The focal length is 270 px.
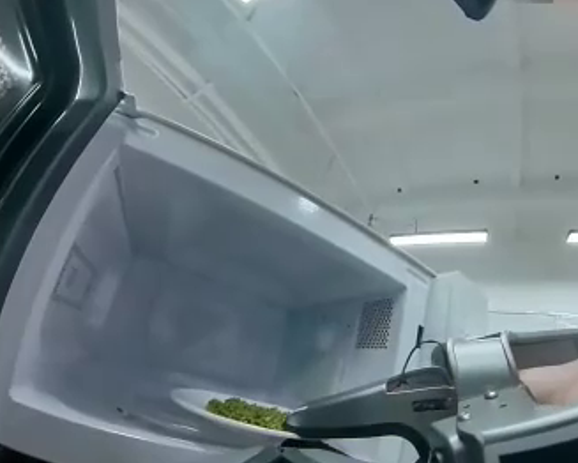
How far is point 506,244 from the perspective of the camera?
11.957 feet

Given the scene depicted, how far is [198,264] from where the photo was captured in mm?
374

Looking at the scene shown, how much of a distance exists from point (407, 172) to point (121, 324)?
3.885 m

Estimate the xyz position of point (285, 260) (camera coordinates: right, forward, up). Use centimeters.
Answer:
(-0.4, 27.4, -2.9)

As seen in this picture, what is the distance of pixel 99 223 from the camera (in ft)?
0.728

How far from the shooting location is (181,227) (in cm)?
26.8

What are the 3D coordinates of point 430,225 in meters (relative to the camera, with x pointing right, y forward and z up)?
(2.122, 3.865, 0.173)

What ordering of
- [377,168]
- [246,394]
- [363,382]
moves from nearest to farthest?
[363,382], [246,394], [377,168]

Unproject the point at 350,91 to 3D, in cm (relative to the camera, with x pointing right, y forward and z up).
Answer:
(66.2, 293.8, 157.3)

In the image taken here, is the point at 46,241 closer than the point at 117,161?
Yes

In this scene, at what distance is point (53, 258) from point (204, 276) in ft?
0.943

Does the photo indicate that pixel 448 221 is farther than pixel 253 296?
Yes

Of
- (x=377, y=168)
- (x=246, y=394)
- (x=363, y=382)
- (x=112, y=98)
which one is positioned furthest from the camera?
(x=377, y=168)

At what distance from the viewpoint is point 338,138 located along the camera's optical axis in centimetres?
349.8

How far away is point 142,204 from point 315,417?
0.229 metres

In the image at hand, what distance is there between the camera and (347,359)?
0.272m

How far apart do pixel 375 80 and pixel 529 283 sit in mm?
3447

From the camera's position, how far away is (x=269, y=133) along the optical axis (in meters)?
3.091

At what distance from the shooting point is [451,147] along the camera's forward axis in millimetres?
3094

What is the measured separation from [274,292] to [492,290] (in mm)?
4311

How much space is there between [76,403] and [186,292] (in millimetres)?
276

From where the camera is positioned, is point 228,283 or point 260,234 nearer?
point 260,234

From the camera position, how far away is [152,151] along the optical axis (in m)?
0.182
